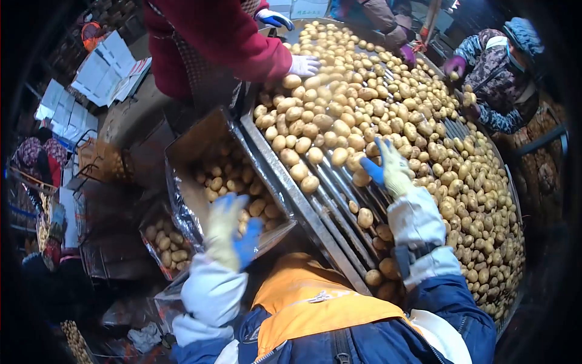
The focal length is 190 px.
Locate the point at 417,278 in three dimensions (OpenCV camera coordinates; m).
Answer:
(0.240, 0.189, 0.257)

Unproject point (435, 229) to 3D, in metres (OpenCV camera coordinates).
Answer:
(0.285, 0.101, 0.276)

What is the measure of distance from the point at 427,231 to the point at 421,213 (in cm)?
3.9

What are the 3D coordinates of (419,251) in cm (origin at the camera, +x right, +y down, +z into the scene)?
(25.7, 14.6, 28.6)

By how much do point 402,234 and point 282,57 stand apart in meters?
0.534

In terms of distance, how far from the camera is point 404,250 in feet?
1.004

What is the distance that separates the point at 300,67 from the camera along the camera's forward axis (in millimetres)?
532

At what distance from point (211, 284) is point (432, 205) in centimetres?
44.6

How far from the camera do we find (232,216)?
1.104 feet

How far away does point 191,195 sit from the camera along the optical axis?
533 millimetres

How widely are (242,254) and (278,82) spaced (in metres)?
0.523

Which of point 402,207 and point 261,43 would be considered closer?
point 402,207

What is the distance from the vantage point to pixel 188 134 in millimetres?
623

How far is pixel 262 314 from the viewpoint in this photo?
0.978 feet

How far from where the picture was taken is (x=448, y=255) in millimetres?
234

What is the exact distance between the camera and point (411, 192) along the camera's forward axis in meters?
0.323

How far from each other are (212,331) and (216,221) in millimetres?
223

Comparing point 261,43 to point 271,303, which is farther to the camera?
point 261,43

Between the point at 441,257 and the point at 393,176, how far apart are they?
20.9 cm

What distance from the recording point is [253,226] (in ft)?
1.154
